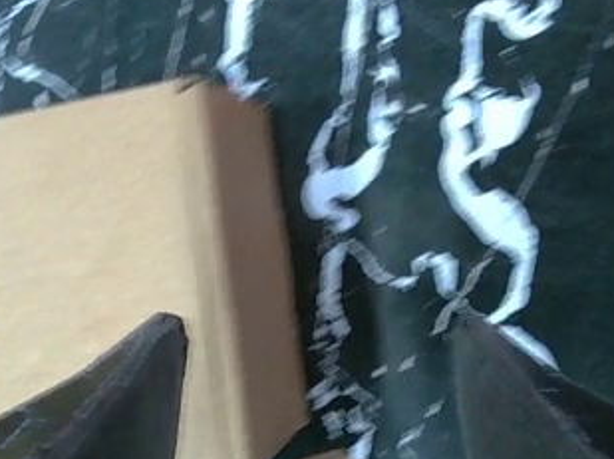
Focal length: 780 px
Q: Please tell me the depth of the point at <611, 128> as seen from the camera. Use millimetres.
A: around 203 mm
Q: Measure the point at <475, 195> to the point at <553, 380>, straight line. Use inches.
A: around 4.4 in
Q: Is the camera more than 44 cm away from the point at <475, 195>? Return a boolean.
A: false
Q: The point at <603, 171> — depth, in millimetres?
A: around 203 mm
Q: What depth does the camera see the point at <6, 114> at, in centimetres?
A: around 25.4 cm
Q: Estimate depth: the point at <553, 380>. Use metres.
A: around 0.106 m
